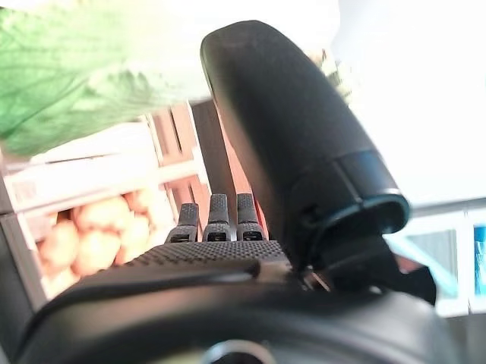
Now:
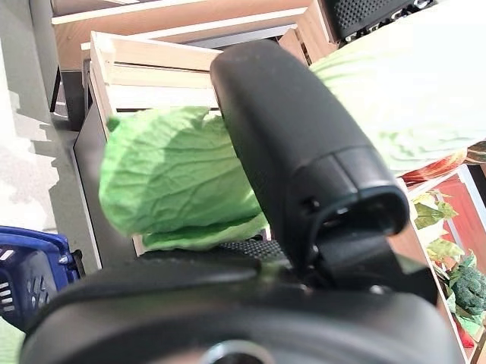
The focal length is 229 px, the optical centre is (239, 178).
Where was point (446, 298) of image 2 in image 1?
hidden
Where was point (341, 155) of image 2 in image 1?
moved
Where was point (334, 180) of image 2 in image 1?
moved
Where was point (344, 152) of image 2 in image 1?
moved
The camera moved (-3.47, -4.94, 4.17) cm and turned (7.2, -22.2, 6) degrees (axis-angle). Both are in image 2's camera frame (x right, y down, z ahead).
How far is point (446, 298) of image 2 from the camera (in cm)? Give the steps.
In image 1: hidden, so can't triangulate
Estimated depth ≈ 47.9 cm
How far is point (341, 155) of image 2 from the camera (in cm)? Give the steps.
In image 1: it moved, so can't triangulate
Estimated depth ≈ 5.4 cm
